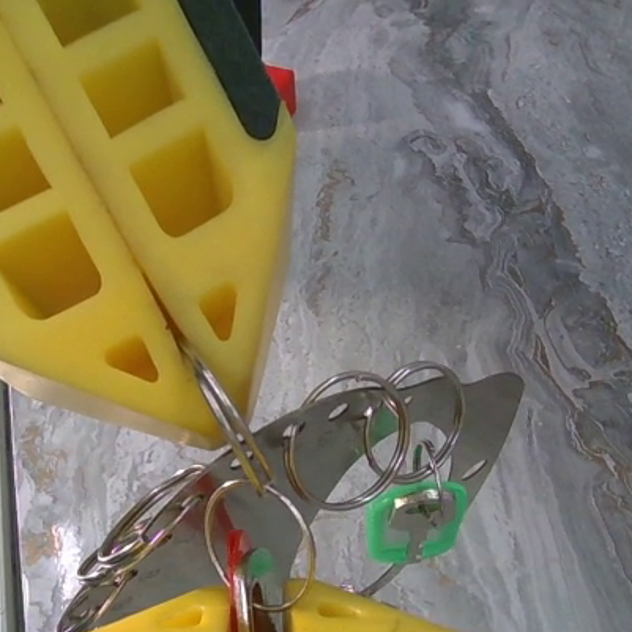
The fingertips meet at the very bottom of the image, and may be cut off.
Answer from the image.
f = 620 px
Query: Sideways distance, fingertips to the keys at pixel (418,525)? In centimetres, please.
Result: 3.4 cm right
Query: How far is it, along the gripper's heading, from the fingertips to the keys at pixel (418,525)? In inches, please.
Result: around 1.4 in
